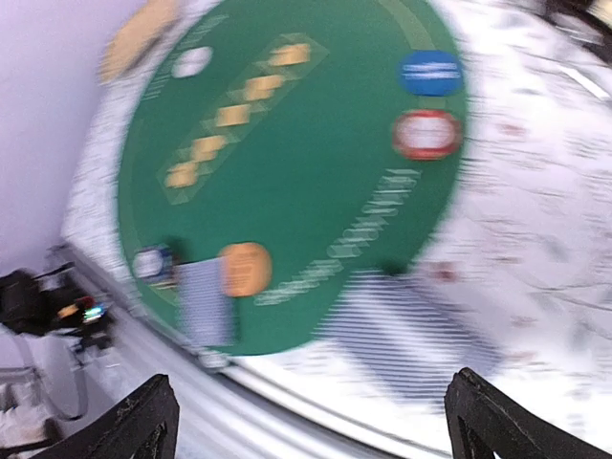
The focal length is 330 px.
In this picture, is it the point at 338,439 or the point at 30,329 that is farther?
the point at 30,329

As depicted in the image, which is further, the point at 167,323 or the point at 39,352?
the point at 39,352

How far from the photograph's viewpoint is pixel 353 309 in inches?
8.77

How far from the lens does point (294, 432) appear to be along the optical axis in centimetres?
25.0

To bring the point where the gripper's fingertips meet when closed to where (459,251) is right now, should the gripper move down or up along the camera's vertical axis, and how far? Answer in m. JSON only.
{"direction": "up", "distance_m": 0.036}

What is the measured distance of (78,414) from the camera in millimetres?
419

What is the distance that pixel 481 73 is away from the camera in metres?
0.23

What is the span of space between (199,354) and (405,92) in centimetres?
32.0

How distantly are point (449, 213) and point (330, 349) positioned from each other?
140 millimetres

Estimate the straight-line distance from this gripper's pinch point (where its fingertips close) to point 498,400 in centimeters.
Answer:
5.6

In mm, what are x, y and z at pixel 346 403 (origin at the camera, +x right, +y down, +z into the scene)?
(31, 140, 234)

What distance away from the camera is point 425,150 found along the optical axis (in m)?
0.23

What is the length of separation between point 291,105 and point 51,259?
599 millimetres

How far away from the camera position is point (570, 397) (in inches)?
6.24

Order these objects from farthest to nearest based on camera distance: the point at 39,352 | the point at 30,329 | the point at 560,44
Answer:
the point at 39,352, the point at 30,329, the point at 560,44

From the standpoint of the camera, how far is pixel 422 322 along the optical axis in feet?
0.64

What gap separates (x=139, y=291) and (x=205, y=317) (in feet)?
0.43

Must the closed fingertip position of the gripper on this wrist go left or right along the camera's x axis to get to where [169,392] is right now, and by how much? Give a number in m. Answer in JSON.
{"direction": "left", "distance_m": 0.047}

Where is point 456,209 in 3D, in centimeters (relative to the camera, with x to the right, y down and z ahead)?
(10.9, -1.3, 22.2)

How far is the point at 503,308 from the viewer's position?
0.20 metres

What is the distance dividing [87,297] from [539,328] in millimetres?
547

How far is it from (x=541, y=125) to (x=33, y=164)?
2.490 feet

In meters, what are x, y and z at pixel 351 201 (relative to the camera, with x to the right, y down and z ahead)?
(0.035, -0.021, 0.260)

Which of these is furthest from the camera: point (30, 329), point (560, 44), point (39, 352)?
point (39, 352)

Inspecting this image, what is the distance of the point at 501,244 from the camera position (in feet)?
0.67

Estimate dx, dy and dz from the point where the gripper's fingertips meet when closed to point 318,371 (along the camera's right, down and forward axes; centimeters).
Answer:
(0.8, 6.5, 15.6)
